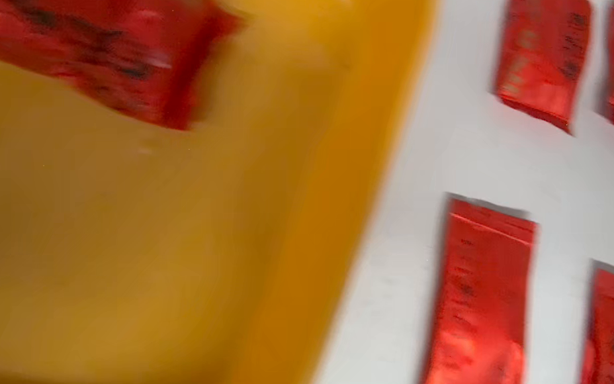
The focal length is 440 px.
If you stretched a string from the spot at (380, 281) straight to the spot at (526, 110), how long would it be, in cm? 12.3 centimetres.
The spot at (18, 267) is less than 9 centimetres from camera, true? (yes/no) No.
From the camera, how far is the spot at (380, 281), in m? 0.222 metres.
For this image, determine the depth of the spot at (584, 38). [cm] 24.0 centimetres.
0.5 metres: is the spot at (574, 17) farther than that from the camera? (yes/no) No.
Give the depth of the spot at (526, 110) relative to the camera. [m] 0.233 metres.
